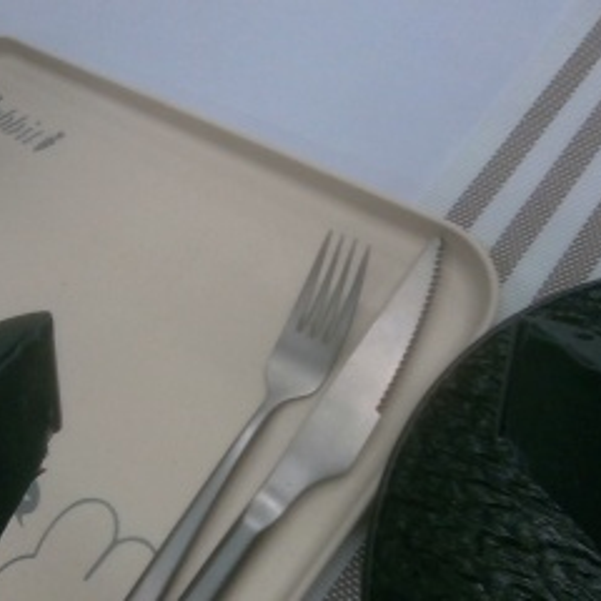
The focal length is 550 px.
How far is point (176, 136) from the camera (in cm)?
28.6
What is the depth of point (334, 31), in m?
0.30
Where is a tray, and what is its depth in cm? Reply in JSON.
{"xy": [33, 194], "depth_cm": 29.2}
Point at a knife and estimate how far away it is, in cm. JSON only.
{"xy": [336, 429], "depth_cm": 18.9}
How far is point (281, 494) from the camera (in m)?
0.18
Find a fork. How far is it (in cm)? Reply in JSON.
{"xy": [314, 331], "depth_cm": 21.2}
